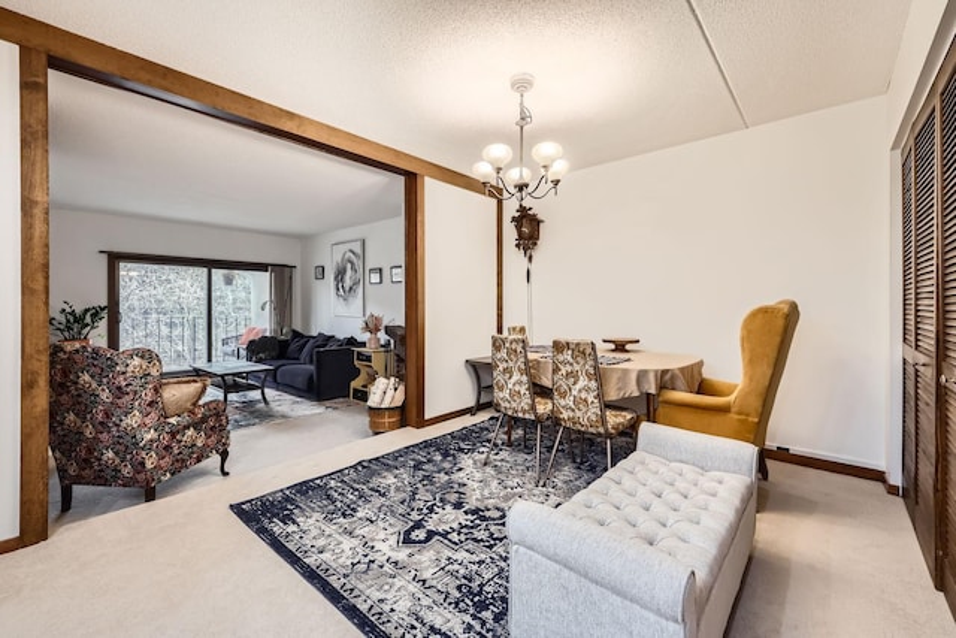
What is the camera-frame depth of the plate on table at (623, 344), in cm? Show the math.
Edge pixels: (602, 341), (640, 341)
Actual size across the line of sight ≈ 32.7 cm
Size in the image = 640 - 602 = 38 px
Focal length ≈ 420 px
Depth = focal length × actual size / size in the image = 420 × 32.7 / 38 = 361.4 cm
